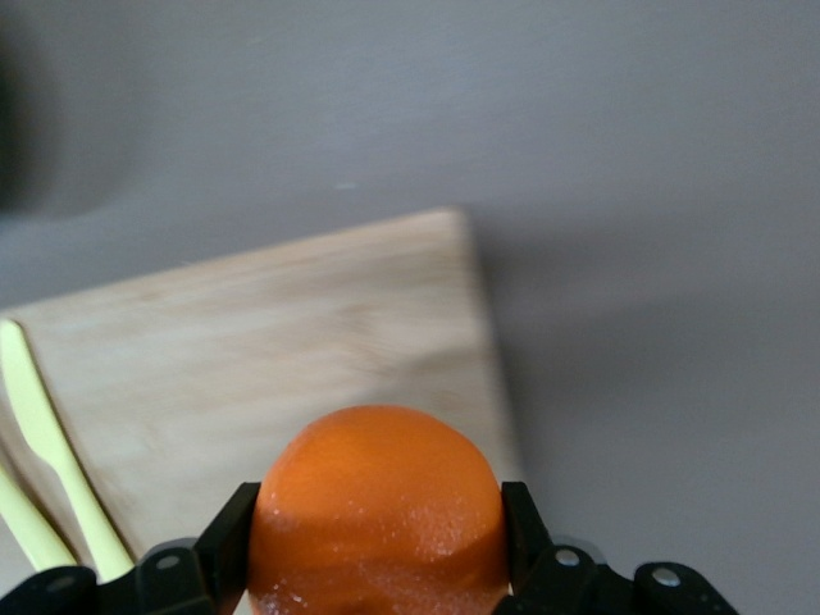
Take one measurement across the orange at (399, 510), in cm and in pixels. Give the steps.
Physical span ≈ 6.7 cm
Endpoints: (255, 510), (502, 510)
Apparent span = 502 − 255 = 247 px
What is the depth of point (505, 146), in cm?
21.9
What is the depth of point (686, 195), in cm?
22.0
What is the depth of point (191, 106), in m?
0.224
